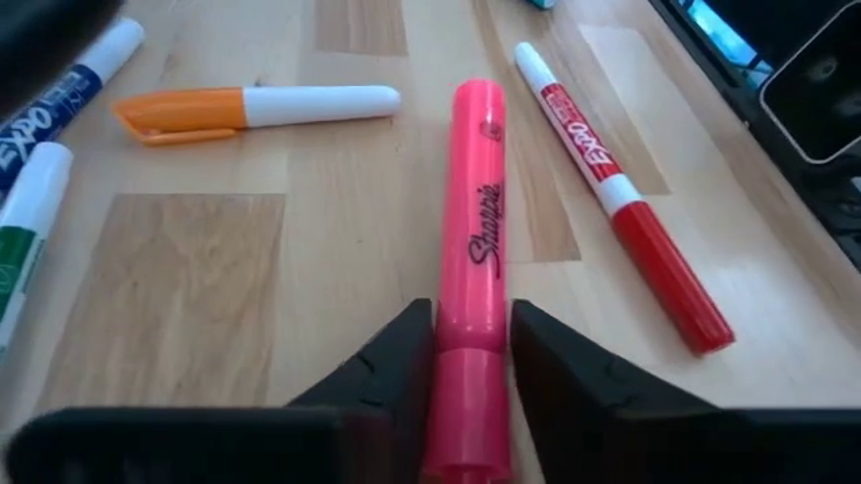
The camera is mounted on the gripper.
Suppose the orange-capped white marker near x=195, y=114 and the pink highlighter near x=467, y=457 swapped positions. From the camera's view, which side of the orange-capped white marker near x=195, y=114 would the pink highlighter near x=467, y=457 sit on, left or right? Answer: left
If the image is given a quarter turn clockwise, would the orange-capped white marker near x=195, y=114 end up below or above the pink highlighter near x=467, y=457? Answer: above
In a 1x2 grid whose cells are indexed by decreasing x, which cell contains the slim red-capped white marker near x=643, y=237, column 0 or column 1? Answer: column 0
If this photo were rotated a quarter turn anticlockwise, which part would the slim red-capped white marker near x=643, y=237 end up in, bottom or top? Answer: top
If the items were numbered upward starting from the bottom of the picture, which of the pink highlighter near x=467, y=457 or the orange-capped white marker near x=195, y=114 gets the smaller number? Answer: the pink highlighter
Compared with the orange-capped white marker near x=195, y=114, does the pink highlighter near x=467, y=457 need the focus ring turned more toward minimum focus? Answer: yes
